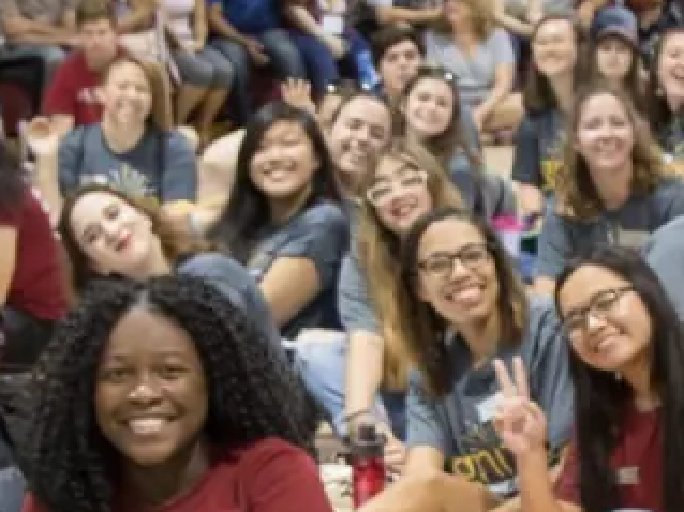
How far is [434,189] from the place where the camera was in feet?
24.7

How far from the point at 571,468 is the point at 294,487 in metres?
1.52

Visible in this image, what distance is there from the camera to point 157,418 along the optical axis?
166 inches

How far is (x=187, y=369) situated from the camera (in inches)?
166

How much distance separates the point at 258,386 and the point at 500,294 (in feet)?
6.05

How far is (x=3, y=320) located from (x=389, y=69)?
17.5 feet

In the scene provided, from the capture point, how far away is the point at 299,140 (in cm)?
778

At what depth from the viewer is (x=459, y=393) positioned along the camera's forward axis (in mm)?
6145

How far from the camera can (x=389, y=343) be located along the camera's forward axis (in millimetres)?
6533

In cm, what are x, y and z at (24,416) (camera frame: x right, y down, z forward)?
(-45, 23, 474)

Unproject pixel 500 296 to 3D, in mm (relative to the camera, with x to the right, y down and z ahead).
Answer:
(291, 74, 6083)

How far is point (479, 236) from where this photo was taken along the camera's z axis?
603 centimetres

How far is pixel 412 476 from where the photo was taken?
19.9 feet

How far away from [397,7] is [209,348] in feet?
36.5

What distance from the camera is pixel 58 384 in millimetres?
4283

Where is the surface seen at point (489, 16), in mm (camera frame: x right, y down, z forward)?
(632, -1020, 14176)
